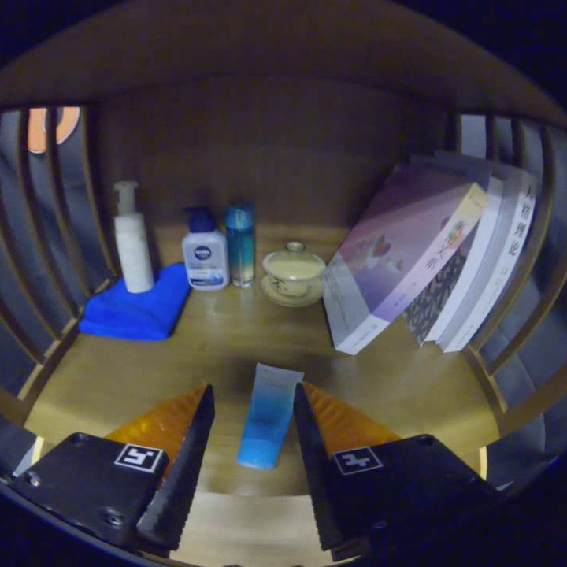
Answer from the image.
[request] If a laser pointer held at the pale lidded cup put its dot on the squat white bottle at [204, 250], in which direction across the image was it shining, left or right?
A) right
B) left
[reply] B
[request] To slide the folded blue cloth at [138, 309] away from the centre of the photo, which side of it should you push on, right or left?
A) right
B) left
[reply] A
[request] If air were blown at the folded blue cloth at [138, 309] from the outside inward toward the photo's middle, which way would the folded blue cloth at [138, 309] be pushed, right or left?
A) left
B) right
[reply] B
[request] Starting at the middle of the photo, does the path to the white pump bottle at [131, 237] head away from or towards the right border?
A) away from
B) towards
[reply] A
[request] If you reflected this image in a mirror held along its bottom edge, would the reflection show the white pump bottle at [131, 237] to the left or right of the pale lidded cup?
A) left
B) right
[reply] A
